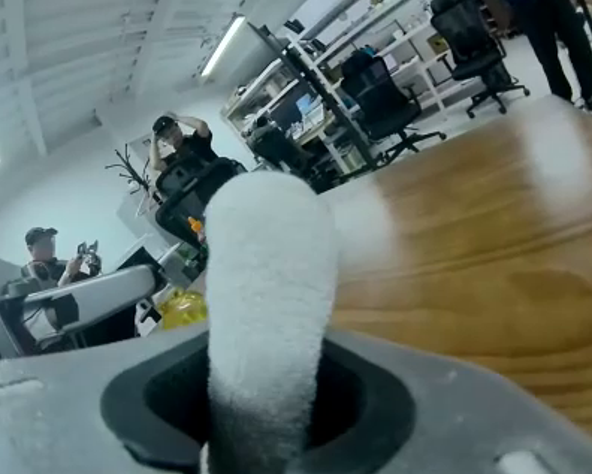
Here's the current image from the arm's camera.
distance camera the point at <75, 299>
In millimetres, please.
114 mm.
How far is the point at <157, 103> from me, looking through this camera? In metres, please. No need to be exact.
2.76 m.
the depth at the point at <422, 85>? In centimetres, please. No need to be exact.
293 cm.
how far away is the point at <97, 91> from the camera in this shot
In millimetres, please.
1848 mm.
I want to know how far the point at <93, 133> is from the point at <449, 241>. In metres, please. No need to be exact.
3.74 m.
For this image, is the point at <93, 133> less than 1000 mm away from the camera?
No.
